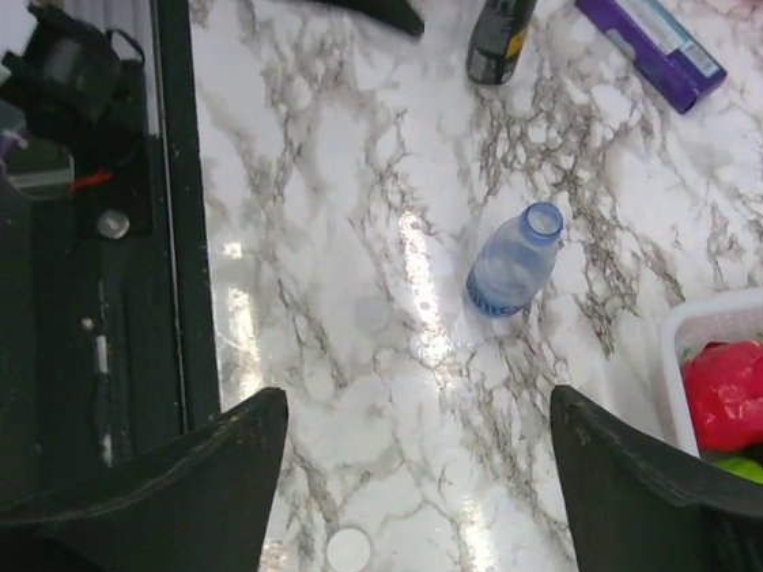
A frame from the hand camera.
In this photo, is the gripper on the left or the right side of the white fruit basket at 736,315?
Left
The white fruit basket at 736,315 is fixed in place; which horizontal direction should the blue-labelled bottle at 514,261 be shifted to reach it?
Right
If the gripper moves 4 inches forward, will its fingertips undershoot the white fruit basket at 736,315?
Yes
